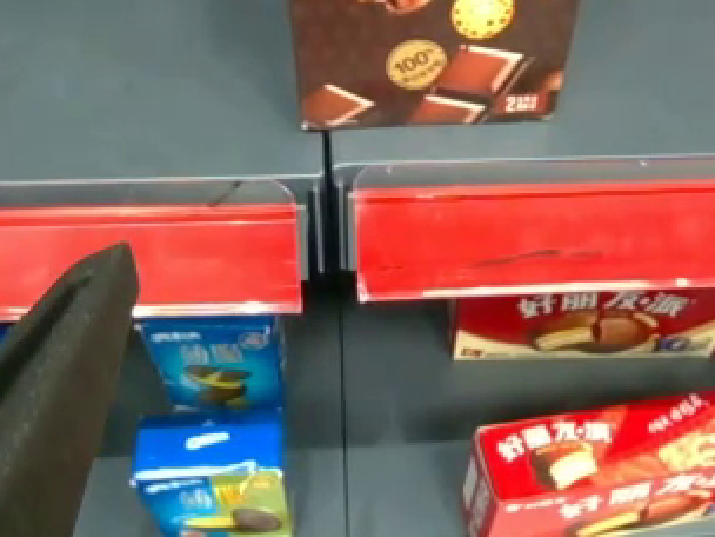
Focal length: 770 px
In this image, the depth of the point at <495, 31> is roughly 26.2 cm.
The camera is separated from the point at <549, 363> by 68.8 cm.
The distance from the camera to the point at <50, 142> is 27.8 cm.
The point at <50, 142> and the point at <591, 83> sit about 20.2 cm from each other.
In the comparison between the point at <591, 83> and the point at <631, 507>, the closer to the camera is the point at <591, 83>.
